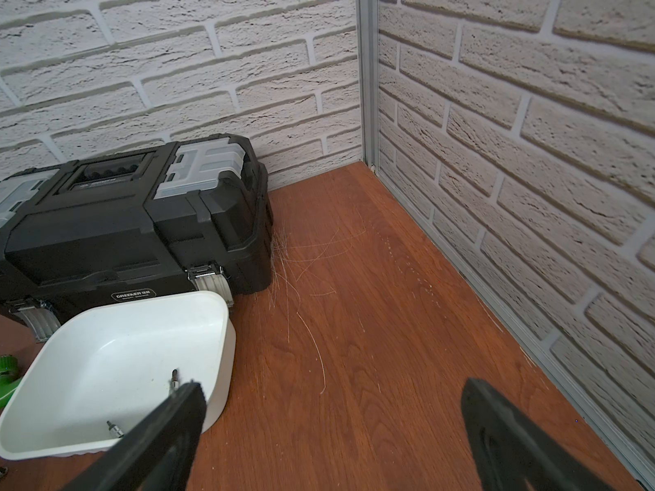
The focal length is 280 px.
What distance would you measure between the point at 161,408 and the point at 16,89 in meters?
0.630

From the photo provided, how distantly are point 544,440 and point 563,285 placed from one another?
1.068 feet

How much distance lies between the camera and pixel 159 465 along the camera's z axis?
3.09 inches

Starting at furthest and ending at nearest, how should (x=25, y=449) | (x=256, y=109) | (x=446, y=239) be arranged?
1. (x=256, y=109)
2. (x=446, y=239)
3. (x=25, y=449)

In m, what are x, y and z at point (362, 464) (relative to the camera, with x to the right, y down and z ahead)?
(0.037, 0.215, 0.293)

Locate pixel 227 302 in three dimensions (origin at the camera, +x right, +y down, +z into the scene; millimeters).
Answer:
(-150, 80, 423)

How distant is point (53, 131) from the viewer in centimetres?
48.8

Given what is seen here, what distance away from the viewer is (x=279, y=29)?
487 millimetres

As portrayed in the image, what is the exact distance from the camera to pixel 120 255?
36.1cm

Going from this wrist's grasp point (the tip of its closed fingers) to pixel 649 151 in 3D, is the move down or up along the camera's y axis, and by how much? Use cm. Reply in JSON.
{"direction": "up", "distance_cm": 11.7}

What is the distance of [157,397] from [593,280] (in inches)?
20.50

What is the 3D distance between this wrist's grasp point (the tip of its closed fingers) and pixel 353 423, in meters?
0.265

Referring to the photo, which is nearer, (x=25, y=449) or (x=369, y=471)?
(x=369, y=471)

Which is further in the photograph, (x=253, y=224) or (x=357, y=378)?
(x=253, y=224)

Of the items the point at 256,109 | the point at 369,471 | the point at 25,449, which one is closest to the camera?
the point at 369,471

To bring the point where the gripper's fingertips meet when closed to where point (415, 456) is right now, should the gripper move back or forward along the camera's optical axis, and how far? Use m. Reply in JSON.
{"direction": "forward", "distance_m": 0.195}

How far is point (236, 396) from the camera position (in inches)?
13.99

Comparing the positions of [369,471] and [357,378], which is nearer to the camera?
[369,471]

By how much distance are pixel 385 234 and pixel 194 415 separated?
437 mm

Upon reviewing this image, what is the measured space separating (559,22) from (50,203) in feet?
1.981

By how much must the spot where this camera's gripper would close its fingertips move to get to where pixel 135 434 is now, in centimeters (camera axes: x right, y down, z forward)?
(-5.2, -0.4, -2.3)

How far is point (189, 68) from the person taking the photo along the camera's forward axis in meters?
0.485

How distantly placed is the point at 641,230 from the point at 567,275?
8.9 centimetres

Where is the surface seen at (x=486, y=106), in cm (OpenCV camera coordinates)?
(19.5, -15.9, 32.9)

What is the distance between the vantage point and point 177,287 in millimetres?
399

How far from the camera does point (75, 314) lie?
0.420 meters

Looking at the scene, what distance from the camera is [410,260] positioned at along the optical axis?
17.78 inches
